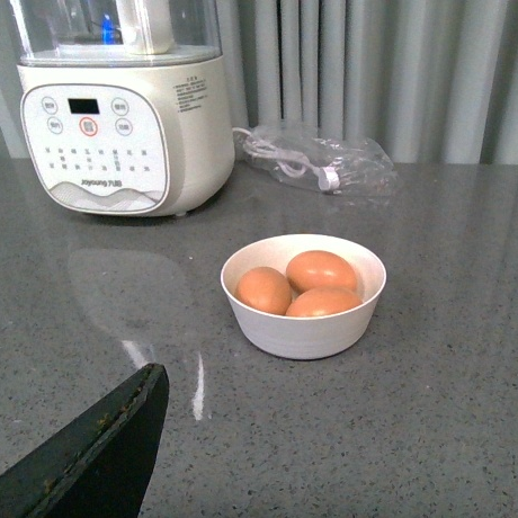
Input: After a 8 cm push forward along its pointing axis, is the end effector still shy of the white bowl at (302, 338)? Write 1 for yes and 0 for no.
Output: 1
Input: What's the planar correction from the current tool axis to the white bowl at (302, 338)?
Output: left: 0.4 in and down: 4.3 in
